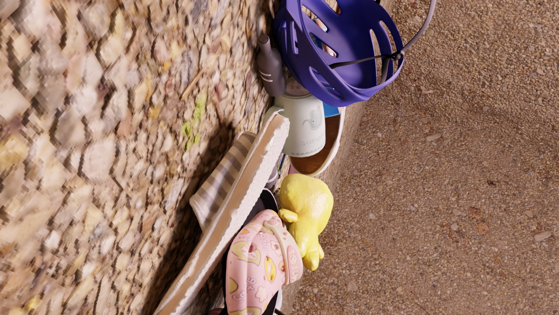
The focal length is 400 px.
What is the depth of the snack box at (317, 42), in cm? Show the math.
Edge pixels: (319, 19), (335, 115)
Physical span ~ 16.0 cm
Apparent span = sqrt((335 - 319)**2 + (115 - 19)**2) = 97 px
Depth = focal length * physical span / apparent span = 400 * 16.0 / 97 = 66.0 cm
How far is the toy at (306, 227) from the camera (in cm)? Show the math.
Edge pixels: (321, 180), (305, 267)
Physical span ~ 16.0 cm
Apparent span = sqrt((321 - 305)**2 + (267 - 180)**2) = 88 px
Depth = focal length * physical span / apparent span = 400 * 16.0 / 88 = 72.7 cm
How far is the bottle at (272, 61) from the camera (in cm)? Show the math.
Edge pixels: (263, 34), (275, 96)
Physical span ~ 7.8 cm
Apparent span = sqrt((275 - 263)**2 + (96 - 34)**2) = 63 px
Depth = focal length * physical span / apparent span = 400 * 7.8 / 63 = 49.5 cm
